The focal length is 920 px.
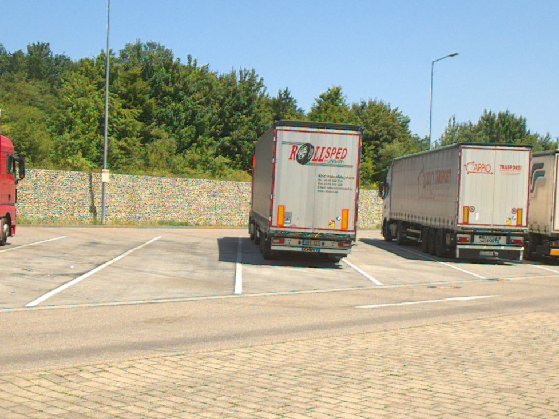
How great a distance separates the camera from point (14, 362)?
9206 mm

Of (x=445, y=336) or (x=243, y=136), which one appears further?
(x=243, y=136)

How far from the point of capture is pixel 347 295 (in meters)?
18.6

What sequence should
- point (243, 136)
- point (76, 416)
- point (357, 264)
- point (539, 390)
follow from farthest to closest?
point (243, 136) > point (357, 264) > point (539, 390) > point (76, 416)

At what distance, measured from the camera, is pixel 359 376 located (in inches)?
324

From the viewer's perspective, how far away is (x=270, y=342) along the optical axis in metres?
9.93

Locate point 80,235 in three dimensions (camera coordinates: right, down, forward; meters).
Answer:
(-8.26, 1.02, 38.27)

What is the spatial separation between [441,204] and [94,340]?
25.2 metres

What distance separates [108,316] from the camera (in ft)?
45.9

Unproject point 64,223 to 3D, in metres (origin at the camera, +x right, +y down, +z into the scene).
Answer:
(-10.78, 0.68, 46.08)

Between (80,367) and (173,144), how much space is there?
4833 cm

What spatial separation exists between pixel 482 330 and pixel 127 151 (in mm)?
42395

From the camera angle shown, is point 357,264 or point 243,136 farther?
point 243,136

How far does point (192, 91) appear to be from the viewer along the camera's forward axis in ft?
191

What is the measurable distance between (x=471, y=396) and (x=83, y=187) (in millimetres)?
42055

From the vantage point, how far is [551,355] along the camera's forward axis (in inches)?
391

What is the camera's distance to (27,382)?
738cm

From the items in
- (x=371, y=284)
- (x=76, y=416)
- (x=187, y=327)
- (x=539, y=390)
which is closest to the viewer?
(x=76, y=416)

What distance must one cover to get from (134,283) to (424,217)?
20.2 metres

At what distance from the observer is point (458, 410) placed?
278 inches

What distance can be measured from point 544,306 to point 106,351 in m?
9.42

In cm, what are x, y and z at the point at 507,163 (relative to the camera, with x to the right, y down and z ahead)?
(790, -153, 3231)

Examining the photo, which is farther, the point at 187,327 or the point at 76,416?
the point at 187,327
